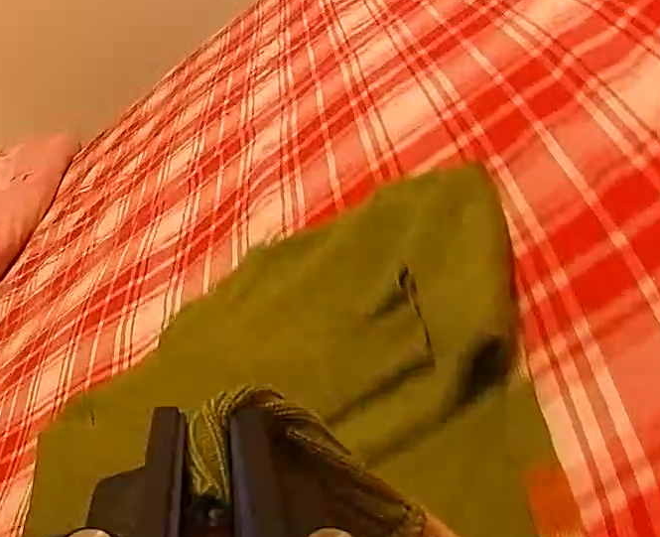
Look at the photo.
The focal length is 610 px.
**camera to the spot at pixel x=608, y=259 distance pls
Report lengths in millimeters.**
294

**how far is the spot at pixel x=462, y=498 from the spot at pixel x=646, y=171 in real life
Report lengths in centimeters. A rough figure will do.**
20

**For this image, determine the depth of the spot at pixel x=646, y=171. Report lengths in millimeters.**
309

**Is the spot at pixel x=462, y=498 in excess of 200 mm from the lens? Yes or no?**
Yes

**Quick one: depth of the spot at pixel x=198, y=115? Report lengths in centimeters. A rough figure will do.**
92

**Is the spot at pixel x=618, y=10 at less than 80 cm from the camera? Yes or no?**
Yes

